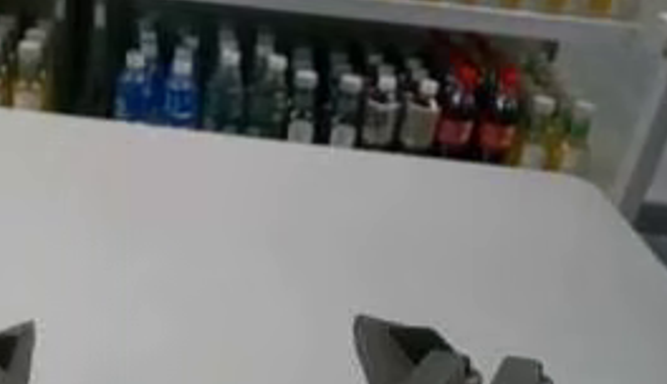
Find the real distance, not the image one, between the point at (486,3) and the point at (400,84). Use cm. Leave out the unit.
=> 20.3
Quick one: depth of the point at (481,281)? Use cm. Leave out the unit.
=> 52.0
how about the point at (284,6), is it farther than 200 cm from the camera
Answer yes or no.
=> no
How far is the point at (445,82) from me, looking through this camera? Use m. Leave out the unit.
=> 1.507
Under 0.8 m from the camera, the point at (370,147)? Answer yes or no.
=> no
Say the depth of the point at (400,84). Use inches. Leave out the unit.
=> 60.2
